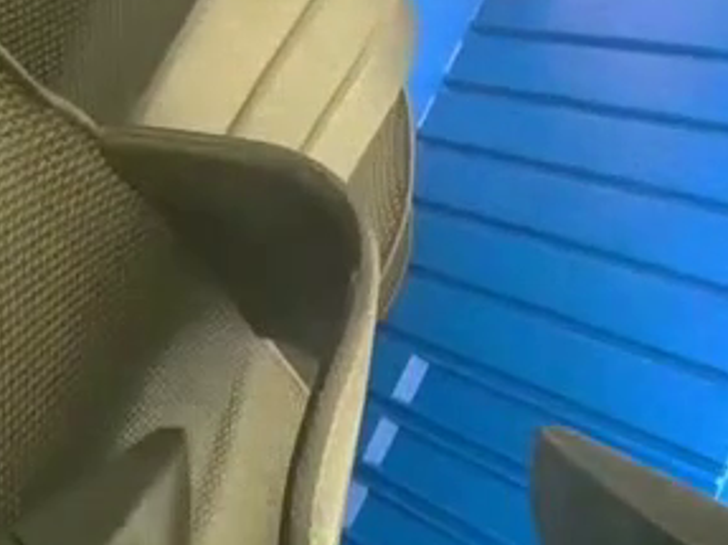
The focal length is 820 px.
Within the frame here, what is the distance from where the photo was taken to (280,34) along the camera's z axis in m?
0.18

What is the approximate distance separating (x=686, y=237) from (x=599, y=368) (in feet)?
0.22

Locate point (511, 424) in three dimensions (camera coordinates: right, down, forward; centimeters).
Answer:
(6.3, 6.7, 36.4)

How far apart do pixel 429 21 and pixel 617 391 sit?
20.7cm

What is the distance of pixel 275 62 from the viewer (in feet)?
0.59

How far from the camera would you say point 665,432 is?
33.8 cm

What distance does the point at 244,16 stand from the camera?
0.17 m

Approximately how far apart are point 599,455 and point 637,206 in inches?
12.12

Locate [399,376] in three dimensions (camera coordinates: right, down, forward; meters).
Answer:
(0.016, 0.051, 0.398)

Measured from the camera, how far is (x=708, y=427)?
0.33m

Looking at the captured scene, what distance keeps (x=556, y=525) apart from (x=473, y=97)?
369mm

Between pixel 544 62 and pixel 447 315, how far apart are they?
0.463 feet

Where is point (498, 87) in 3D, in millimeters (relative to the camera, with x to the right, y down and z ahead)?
(67, -95, 443)

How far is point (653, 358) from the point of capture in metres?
0.35

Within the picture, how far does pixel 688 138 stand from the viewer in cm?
38.7

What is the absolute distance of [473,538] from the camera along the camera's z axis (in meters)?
0.35

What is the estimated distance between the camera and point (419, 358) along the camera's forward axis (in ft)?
1.30

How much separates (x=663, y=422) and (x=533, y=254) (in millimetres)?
97
